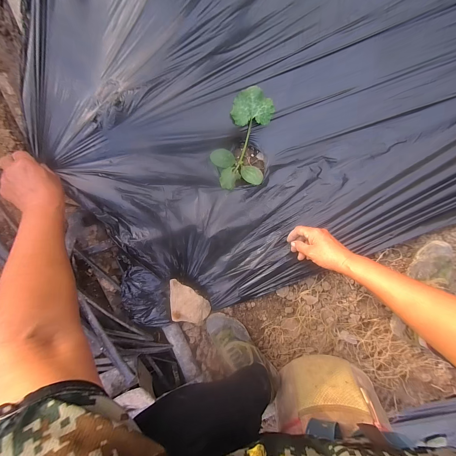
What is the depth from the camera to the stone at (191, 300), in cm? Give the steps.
Edge pixels: (175, 278), (175, 322)
Actual size across the line of sight ≈ 10.8 cm
Apparent size = 322 - 278 = 44 px
Focal length ≈ 210 px
Distance = focal length × actual size / apparent size = 210 × 10.8 / 44 = 51.5 cm
